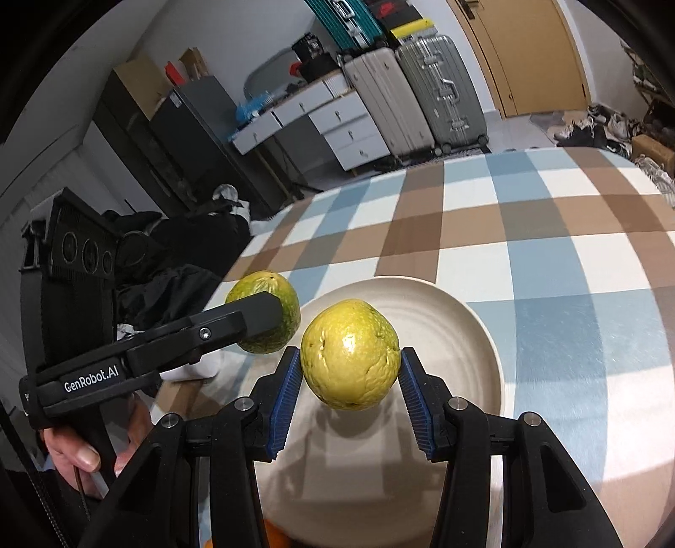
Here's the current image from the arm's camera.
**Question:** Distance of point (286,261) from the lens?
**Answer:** 372 millimeters

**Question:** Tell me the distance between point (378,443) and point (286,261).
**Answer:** 289 millimeters

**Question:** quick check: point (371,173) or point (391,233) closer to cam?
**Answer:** Point (391,233)

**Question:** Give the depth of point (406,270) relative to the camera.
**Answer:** 242 millimeters

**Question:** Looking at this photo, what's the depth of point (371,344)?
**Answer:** 104 millimeters

